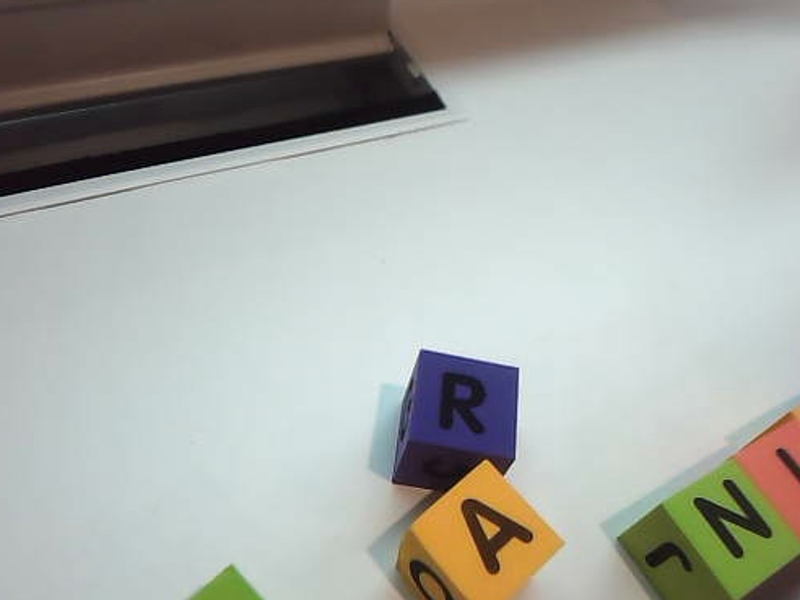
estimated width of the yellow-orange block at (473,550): 6.4 centimeters
